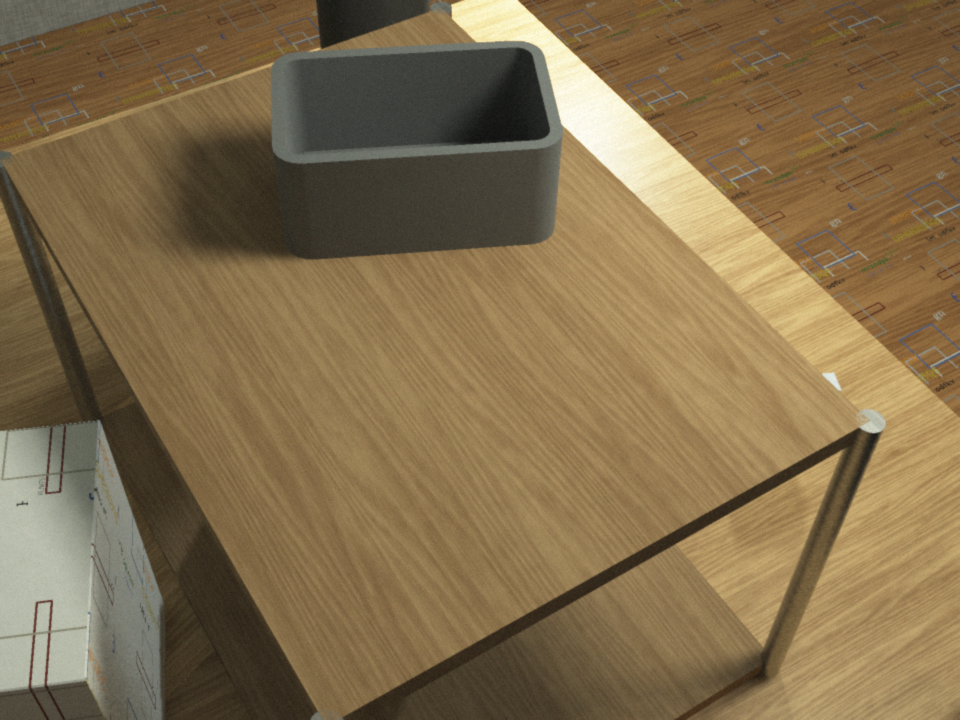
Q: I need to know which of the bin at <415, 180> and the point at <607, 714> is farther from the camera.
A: The point at <607, 714>.
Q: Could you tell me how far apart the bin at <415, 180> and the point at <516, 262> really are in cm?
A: 7.6 cm.
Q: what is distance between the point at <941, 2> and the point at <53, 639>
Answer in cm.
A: 237.4 cm.
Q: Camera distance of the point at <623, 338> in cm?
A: 65.3 cm.
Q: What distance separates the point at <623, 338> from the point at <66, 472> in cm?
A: 30.2 cm.
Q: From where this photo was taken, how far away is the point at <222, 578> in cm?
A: 84.1 cm.
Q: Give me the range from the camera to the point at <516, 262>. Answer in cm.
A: 68.8 cm.
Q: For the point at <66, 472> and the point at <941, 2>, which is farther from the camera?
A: The point at <941, 2>.
